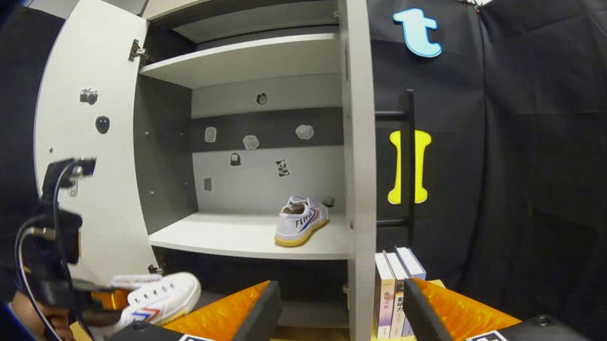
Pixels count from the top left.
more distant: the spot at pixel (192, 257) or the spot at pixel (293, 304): The spot at pixel (192, 257)
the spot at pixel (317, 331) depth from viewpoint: 558 mm
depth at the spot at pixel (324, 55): 510 mm
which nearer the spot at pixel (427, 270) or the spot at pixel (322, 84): The spot at pixel (322, 84)
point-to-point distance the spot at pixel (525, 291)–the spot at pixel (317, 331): 818 mm
